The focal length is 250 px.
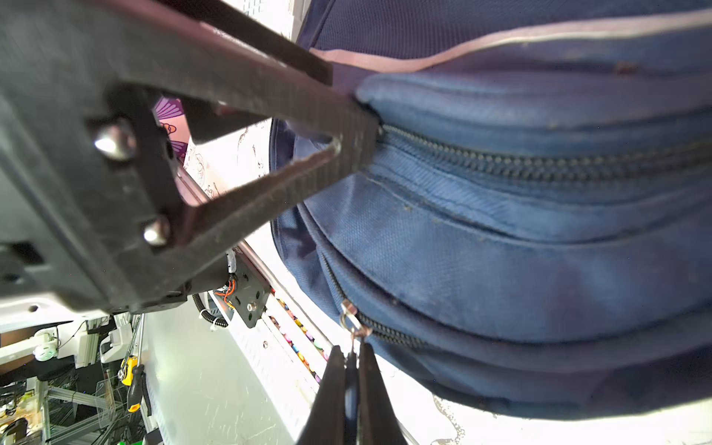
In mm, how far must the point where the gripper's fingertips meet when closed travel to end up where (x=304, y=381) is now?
245

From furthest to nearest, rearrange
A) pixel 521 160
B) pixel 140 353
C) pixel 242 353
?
pixel 140 353 → pixel 242 353 → pixel 521 160

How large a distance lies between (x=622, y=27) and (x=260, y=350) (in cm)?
40.4

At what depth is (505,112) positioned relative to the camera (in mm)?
63

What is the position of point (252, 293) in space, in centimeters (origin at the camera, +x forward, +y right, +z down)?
(34.5, -13.3, 9.9)

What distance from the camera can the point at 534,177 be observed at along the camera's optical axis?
6.4 centimetres

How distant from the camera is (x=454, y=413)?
198mm

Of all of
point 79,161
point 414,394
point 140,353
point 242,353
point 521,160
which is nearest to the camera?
point 79,161

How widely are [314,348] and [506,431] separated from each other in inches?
7.40

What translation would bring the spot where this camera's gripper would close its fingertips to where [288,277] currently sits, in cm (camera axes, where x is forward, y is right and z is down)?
(22.2, -7.6, 2.1)

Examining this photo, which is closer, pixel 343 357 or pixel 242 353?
pixel 343 357

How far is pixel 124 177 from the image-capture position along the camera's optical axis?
5.0 centimetres

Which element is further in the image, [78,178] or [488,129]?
[488,129]

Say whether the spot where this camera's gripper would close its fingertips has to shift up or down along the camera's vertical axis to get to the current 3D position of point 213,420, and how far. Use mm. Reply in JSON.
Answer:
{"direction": "down", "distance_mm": 266}

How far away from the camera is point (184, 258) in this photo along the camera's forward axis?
0.216 ft

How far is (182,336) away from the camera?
1.620ft

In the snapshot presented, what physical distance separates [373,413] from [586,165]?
0.254ft

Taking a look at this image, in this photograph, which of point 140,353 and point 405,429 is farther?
point 140,353

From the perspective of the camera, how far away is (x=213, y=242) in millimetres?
70

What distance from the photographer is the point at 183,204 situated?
2.61 inches

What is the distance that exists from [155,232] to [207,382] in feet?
1.638

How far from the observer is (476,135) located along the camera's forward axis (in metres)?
0.067

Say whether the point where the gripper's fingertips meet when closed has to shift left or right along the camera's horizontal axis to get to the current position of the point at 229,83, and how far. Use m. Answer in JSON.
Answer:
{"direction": "left", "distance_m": 0.024}

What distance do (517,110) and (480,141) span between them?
1.0 cm

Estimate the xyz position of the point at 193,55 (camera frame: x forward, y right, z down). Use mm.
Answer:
(49, -30, -29)

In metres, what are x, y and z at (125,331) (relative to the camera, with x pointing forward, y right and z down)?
(0.661, -0.590, 0.285)

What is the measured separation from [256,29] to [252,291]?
312mm
